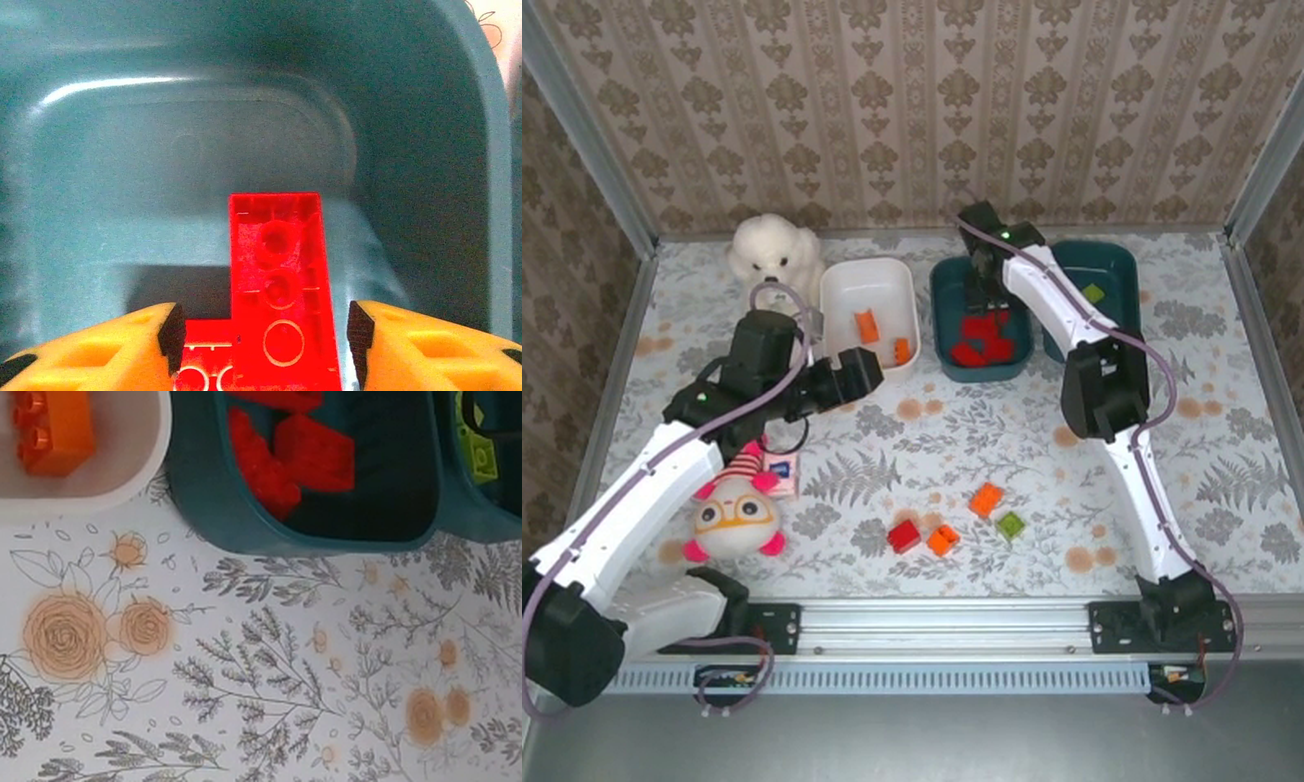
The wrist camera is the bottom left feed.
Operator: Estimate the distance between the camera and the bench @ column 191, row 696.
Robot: 32.6 centimeters
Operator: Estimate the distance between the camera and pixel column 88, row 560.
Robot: 30.4 centimeters
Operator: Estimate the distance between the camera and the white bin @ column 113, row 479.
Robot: 25.9 centimeters
